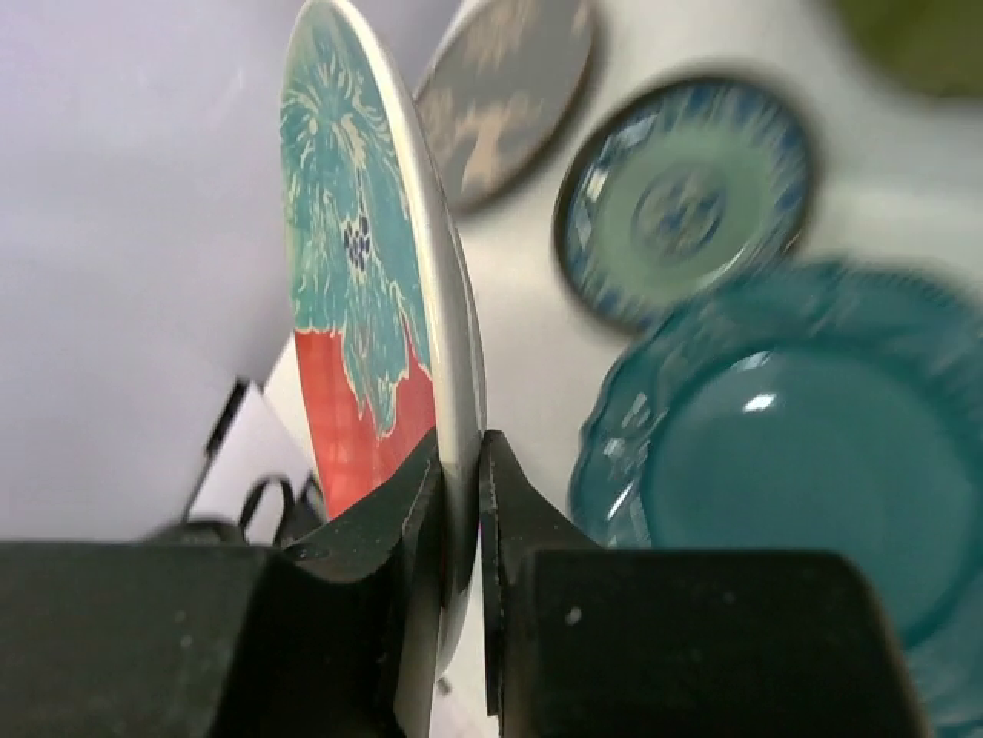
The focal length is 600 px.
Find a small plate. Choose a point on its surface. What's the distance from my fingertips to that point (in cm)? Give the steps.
Where the fingertips would meet: pixel (466, 445), depth ≈ 14.9 cm
Small plate: pixel (684, 192), depth ≈ 34.1 cm
Forward = object depth − fingertip depth = 34.1 − 14.9 = 19.2 cm
Right of the fingertips ≈ 11.6 cm
Down from the fingertips ≈ -12.2 cm
Distance = √(forward² + right² + down²) = √(19.2² + 11.6² + (-12.2)²) = 25.5 cm
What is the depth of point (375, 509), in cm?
9.4
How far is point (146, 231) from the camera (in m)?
0.569
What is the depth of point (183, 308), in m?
0.618
